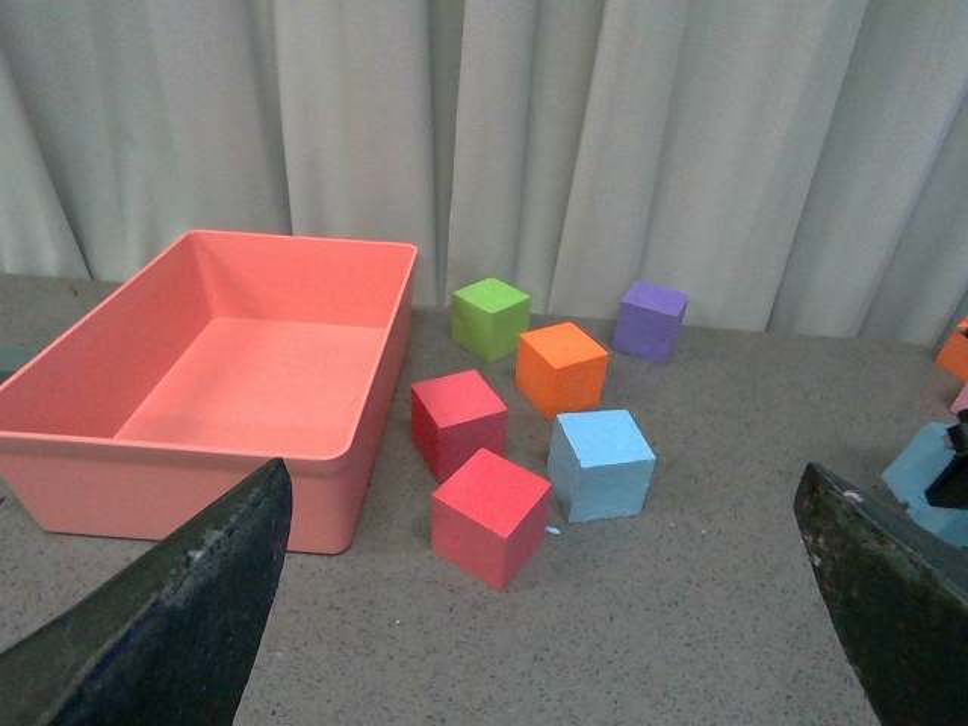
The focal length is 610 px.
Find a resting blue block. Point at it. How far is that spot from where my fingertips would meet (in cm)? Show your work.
Where the fingertips would meet: pixel (535, 499), depth ≈ 10.2 cm
Resting blue block: pixel (604, 465), depth ≈ 42.9 cm
Forward = object depth − fingertip depth = 42.9 − 10.2 = 32.7 cm
Right of the fingertips ≈ 7.7 cm
Down from the fingertips ≈ 4.5 cm
Total distance = √(forward² + right² + down²) = √(32.7² + 7.7² + 4.5²) = 33.9 cm
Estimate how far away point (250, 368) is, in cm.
60.6
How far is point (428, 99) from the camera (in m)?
0.616
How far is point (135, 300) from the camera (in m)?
0.533
